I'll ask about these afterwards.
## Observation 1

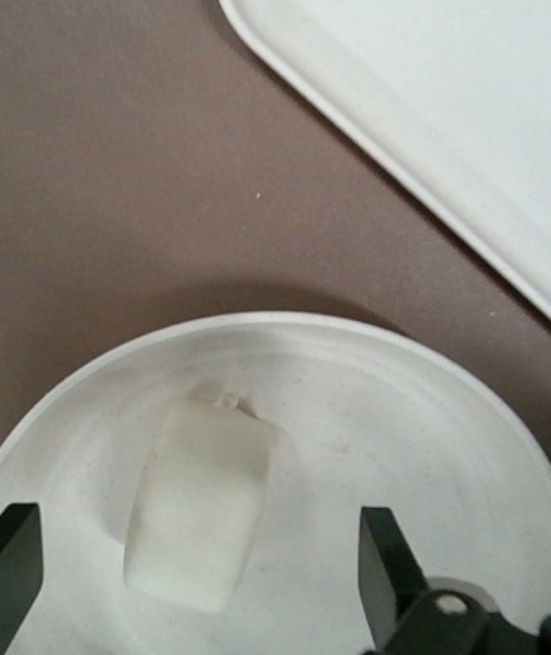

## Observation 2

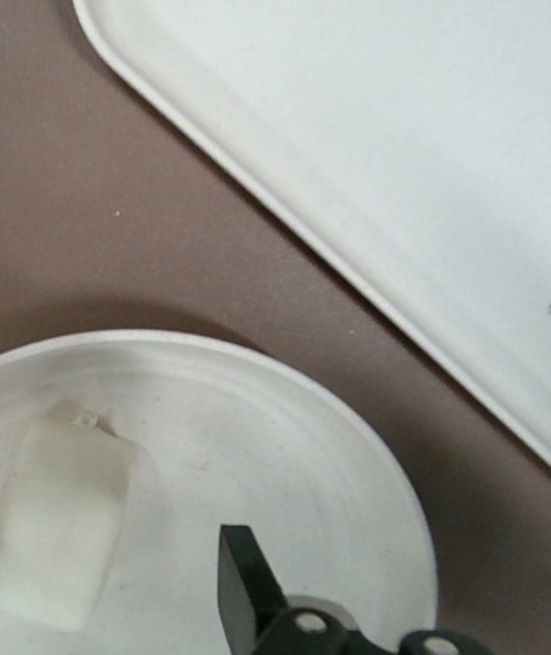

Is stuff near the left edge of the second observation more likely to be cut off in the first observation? no
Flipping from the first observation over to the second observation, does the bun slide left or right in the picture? left
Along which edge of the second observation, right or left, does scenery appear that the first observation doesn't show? right
